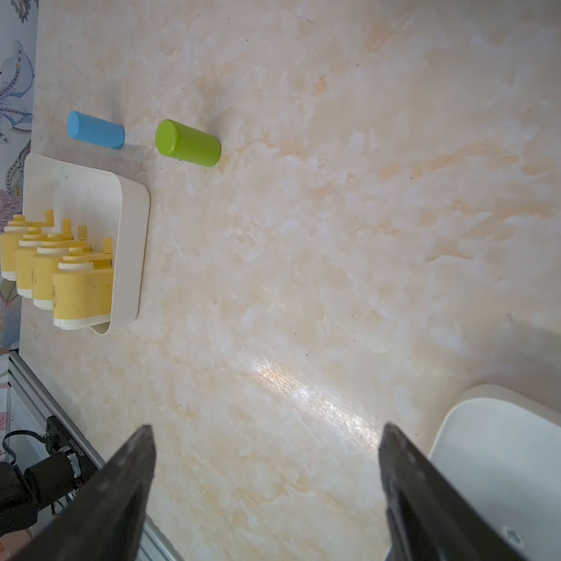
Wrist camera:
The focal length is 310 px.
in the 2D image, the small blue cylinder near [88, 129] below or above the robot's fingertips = above
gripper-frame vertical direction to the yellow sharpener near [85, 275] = down
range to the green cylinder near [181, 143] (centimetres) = 27.6
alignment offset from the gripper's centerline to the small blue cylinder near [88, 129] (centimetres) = left: 21.3, then up: 6.1
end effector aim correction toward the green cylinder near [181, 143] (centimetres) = left: 7.7, then up: 5.7
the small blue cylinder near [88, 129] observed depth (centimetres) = 36.8
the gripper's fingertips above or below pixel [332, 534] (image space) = above
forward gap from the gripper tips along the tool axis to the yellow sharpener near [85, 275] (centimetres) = 24.6
